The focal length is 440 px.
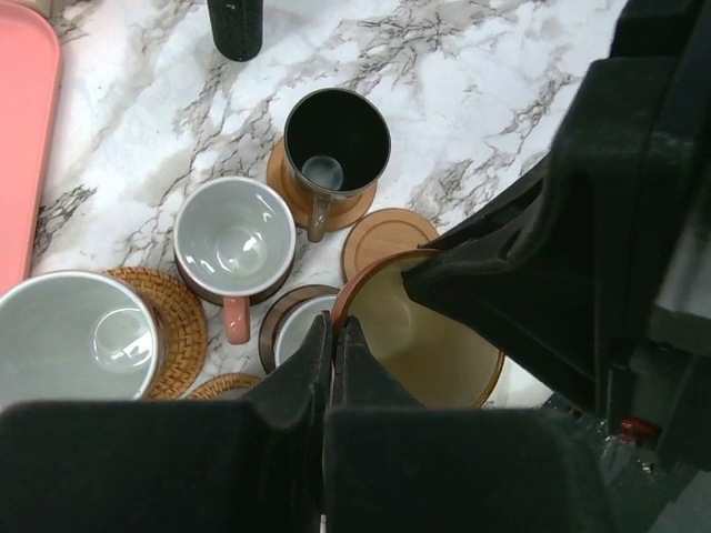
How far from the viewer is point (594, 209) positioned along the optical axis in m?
0.064

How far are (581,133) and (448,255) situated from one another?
82 mm

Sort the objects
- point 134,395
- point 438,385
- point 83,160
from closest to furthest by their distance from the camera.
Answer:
point 438,385 → point 134,395 → point 83,160

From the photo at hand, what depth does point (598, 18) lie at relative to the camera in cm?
43.5

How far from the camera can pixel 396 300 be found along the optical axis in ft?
0.599

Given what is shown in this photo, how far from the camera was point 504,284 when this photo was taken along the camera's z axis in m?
0.121

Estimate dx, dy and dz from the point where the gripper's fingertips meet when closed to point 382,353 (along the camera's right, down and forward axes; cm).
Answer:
(1.7, 1.7, 4.1)

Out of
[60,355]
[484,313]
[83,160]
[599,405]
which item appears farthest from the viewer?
[83,160]

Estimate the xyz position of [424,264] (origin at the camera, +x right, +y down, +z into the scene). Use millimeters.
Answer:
(24, -2, 154)

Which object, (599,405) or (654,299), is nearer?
(654,299)

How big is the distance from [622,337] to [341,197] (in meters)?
0.208

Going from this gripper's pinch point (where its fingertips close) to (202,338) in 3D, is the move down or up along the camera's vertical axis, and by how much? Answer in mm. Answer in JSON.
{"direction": "down", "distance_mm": 31}

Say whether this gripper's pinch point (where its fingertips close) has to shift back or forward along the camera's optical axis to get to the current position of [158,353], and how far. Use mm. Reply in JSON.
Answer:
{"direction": "forward", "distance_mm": 72}

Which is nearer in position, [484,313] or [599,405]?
[599,405]

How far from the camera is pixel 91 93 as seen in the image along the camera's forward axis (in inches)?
12.80

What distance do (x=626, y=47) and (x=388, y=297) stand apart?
4.76 inches

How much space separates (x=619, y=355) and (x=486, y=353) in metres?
0.071

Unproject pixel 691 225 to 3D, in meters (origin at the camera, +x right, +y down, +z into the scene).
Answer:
(0.047, -0.006, 0.061)

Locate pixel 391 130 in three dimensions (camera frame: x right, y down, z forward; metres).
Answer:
(0.029, -0.122, 0.376)

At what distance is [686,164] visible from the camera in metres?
0.052

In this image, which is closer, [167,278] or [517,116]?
[167,278]

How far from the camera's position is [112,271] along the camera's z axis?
31.4 cm

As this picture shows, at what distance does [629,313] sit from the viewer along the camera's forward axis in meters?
0.079

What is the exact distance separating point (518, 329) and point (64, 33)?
0.384 meters

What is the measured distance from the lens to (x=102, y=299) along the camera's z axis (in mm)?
269

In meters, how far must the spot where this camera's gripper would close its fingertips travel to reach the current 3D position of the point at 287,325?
0.109

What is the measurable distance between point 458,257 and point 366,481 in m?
0.108
